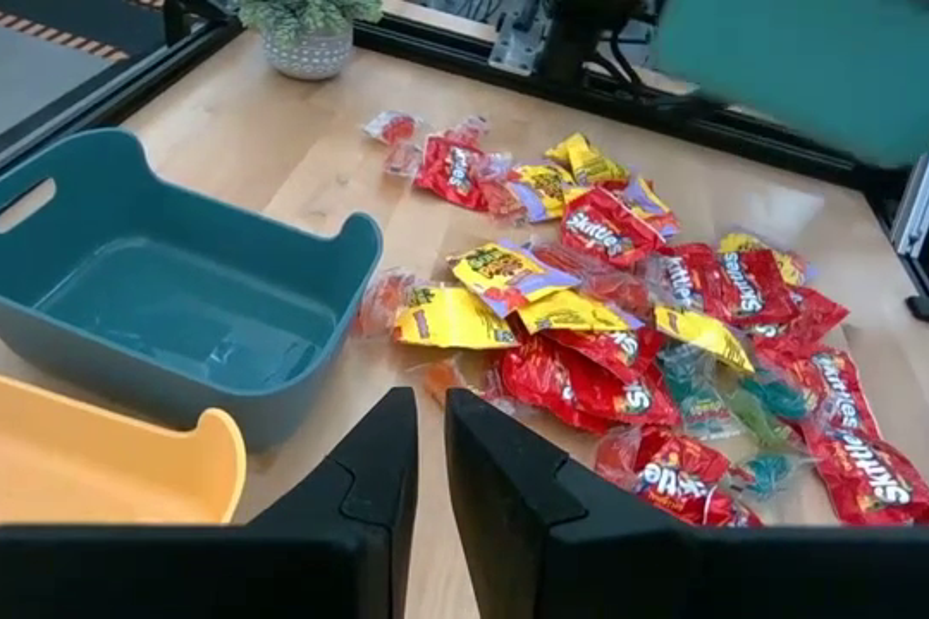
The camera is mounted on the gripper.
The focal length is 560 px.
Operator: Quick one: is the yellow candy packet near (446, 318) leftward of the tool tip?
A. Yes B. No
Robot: B. No
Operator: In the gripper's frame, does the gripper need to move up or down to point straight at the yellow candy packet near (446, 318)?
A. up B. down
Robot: B. down
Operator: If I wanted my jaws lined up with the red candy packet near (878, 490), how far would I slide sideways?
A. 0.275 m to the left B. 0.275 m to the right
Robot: B. 0.275 m to the right
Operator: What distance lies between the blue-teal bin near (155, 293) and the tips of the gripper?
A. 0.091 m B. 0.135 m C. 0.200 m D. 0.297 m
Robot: D. 0.297 m
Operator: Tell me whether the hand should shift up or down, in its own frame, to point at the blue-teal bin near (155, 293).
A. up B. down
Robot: B. down
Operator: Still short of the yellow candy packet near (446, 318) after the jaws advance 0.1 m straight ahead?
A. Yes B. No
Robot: A. Yes
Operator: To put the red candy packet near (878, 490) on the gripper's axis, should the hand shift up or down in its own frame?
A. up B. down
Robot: B. down
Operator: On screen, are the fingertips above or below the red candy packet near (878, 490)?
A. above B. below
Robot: A. above
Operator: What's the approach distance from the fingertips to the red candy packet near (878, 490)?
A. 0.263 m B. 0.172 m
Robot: B. 0.172 m
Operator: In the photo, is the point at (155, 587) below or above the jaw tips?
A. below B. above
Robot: A. below
